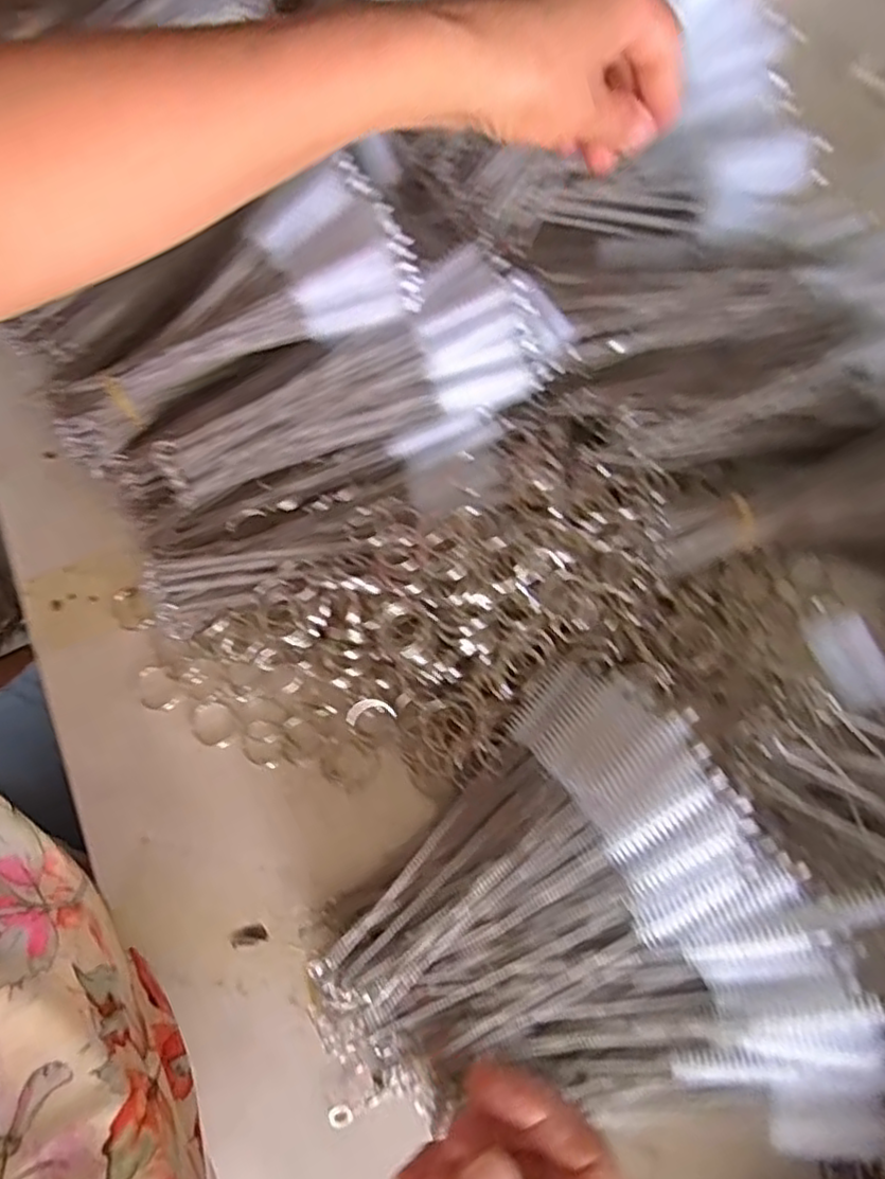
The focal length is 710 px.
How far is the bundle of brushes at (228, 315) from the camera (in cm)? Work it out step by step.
Endpoints: (51, 397), (395, 225)
Actual size ≈ 20.6 cm
Apparent size = √((395 − 51)² + (397 − 225)²) = 385 px
Depth = focal length × actual size ÷ apparent size = 710 × 20.6 ÷ 385 = 38.0 cm
